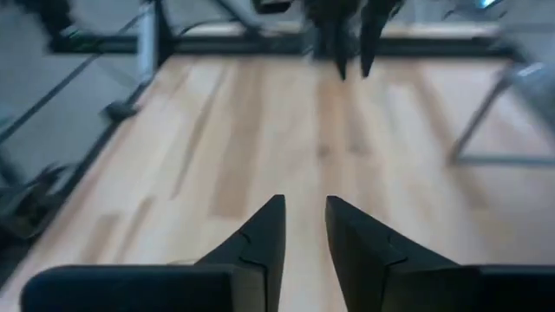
When you look at this photo, can you tell me which of the two, pixel 492,199 or pixel 356,133, is positioned farther away from the camera that took it?
Answer: pixel 356,133
When you look at this photo, can you tell me which of the two, pixel 119,243 or pixel 422,72, is positioned farther away from the camera that took it?
Answer: pixel 422,72
When you look at this photo, can you tell me which of the two, pixel 433,27 or pixel 178,209, is positioned farther away from the camera that took it?
Answer: pixel 433,27
how far is pixel 422,72 from pixel 178,209 in real life
Answer: 0.512 m
Camera-to-pixel 294,61 range?
Answer: 0.591 m
How far does pixel 119,243 sit from pixel 492,199?
Answer: 0.445 m
